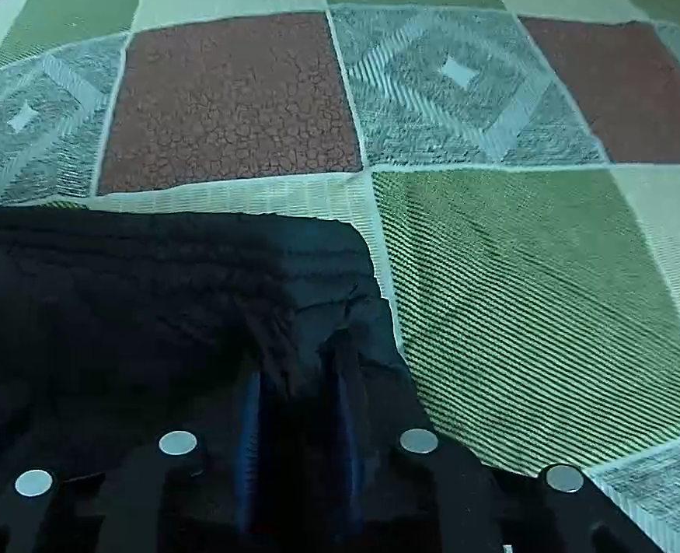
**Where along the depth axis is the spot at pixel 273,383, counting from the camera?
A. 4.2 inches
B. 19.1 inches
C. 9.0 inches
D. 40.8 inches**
A.

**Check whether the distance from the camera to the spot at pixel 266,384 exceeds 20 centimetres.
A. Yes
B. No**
B.

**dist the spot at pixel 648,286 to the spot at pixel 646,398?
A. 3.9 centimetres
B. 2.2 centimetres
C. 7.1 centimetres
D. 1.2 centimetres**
A.

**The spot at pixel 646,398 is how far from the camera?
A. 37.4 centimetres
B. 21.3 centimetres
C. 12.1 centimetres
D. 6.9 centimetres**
C.

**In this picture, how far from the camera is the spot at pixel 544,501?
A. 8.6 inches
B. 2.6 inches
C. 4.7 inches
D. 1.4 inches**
B.

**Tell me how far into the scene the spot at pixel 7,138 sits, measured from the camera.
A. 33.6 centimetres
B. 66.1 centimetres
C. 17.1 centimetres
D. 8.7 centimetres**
C.

